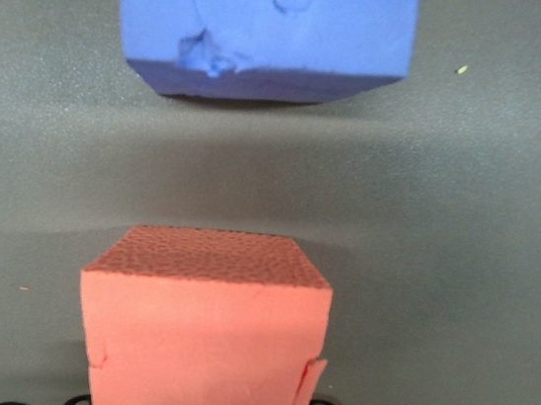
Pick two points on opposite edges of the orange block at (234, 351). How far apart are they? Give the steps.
True size ≈ 5.9 cm
Opposite edges: (87, 348), (319, 353)
Apparent size = sqrt((319 - 87)^2 + (353 - 348)^2) = 232 px
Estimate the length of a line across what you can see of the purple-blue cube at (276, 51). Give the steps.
True size ≈ 6.2 cm
Opposite edges: (125, 51), (411, 51)
Apparent size = 411 - 125 = 286 px
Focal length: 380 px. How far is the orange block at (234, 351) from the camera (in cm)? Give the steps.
Depth = focal length * true size / apparent size = 380 * 5.9 / 232 = 9.7 cm
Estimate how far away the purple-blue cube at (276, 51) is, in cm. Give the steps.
Depth = focal length * true size / apparent size = 380 * 6.2 / 286 = 8.2 cm
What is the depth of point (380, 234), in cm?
15.4
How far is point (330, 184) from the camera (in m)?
0.148
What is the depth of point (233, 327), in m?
0.096
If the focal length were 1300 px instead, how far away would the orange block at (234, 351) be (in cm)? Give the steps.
Depth = focal length * true size / apparent size = 1300 * 5.9 / 232 = 33.1 cm
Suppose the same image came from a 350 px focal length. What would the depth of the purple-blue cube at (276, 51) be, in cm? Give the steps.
Depth = focal length * true size / apparent size = 350 * 6.2 / 286 = 7.6 cm
